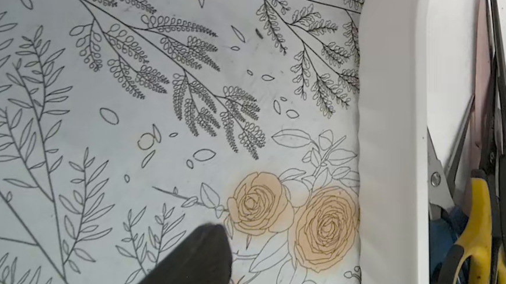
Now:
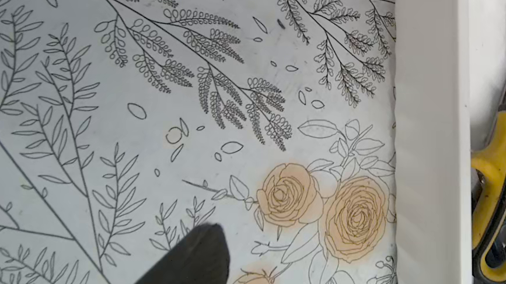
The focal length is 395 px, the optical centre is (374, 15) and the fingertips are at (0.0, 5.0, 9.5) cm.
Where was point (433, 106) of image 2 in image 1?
[403, 120]
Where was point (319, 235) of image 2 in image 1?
[289, 244]
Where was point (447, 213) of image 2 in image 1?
[408, 234]
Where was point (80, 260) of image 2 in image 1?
[43, 266]
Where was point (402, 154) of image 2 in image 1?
[370, 169]
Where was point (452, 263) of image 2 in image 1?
out of view
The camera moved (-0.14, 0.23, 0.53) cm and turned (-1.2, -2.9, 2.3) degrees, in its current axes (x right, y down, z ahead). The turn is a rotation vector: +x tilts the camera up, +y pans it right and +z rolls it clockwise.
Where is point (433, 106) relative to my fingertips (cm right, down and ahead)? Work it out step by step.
In image 1: (403, 120)
Lens distortion: small
With the camera's turn undone = (403, 120) rotated by (1.2, 2.9, -2.3) degrees = (427, 110)
Parallax in x = 427 - 433 = -6 px, too small to triangulate
Depth by eye: about 16.7 cm
Right of the camera: about 2.5 cm
Down from the camera: about 3.6 cm
From the fingertips = (right, down, depth) - fingertips = (2.5, 3.6, 16.7) - (0.0, 5.0, 9.5) = (2.5, -1.4, 7.2) cm
Between the fingers? no
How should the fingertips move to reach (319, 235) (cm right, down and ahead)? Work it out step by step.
In image 1: (289, 244)
Lens distortion: small
With the camera's turn undone = (289, 244) rotated by (1.2, 2.9, -2.3) degrees = (319, 234)
Parallax in y = 234 - 235 = -1 px, too small to triangulate
Depth by eye: about 18.3 cm
Right of the camera: about -2.6 cm
Down from the camera: about 9.5 cm
From the fingertips = (right, down, depth) - fingertips = (-2.6, 9.5, 18.3) - (0.0, 5.0, 9.5) = (-2.6, 4.5, 8.8) cm
Between the fingers? no
